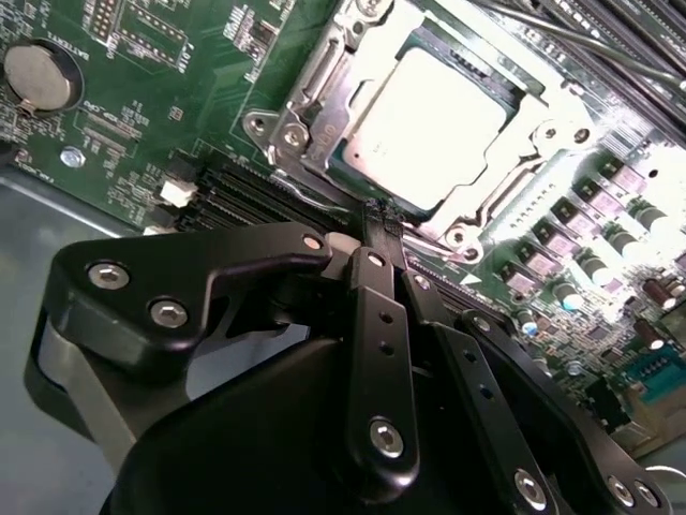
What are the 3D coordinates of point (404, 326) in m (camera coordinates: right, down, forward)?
(0.014, 0.016, 0.094)

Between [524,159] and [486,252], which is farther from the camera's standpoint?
[486,252]

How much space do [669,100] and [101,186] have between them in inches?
7.80

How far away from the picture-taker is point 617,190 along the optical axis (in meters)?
0.149

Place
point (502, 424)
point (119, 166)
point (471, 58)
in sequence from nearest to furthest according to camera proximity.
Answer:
point (502, 424), point (471, 58), point (119, 166)

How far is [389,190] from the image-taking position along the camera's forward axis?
0.147m

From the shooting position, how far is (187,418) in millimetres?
61

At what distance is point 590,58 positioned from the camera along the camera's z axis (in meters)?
0.128

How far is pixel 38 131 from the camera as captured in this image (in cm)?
14.9

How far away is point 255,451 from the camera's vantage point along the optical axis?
0.061 meters

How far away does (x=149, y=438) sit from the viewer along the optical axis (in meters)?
0.057

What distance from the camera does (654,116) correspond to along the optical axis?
0.137 metres

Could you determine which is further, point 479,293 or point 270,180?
point 479,293

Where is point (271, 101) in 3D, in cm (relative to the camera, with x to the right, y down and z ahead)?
(-2.3, -5.1, 14.1)

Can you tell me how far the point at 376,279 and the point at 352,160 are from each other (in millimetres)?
49

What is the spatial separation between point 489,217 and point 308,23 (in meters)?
0.090

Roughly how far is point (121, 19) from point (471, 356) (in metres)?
0.140

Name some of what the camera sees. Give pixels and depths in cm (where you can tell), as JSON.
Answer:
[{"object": "thin wire locking lever", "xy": [323, 203]}, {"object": "thin silvery frame-shaped cpu cover", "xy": [515, 173], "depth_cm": 14.5}, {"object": "green motherboard", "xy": [162, 97], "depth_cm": 14.1}, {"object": "dull silver square cpu", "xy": [429, 119], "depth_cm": 13.4}]
